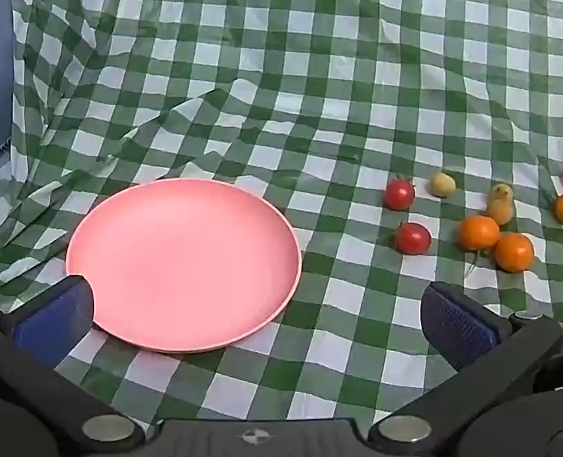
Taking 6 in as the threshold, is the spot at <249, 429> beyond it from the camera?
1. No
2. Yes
1.
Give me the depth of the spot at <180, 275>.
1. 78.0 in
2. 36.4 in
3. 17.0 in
3.
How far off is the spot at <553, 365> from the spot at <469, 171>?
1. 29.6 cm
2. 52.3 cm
2.
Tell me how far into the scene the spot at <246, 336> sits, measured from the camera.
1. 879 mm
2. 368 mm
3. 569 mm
2.
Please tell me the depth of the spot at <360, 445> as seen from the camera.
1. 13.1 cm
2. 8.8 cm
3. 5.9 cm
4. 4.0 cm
3.
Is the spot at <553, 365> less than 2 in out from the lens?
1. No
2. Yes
1.
